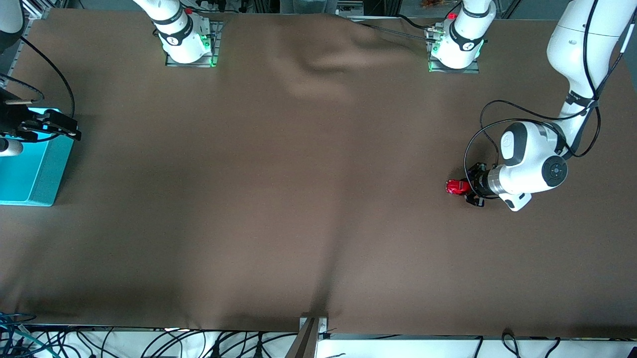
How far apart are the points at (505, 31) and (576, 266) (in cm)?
91.6
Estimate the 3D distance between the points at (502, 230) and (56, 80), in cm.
169.0
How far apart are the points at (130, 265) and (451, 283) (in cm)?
99.4
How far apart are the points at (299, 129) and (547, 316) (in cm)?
97.5
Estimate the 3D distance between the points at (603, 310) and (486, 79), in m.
0.842
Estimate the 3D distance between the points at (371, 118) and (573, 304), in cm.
86.1
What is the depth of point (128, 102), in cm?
120.5
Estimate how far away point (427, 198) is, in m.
1.083
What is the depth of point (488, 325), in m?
0.964
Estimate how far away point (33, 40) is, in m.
1.294
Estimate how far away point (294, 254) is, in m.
1.029
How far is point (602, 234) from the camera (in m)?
1.048
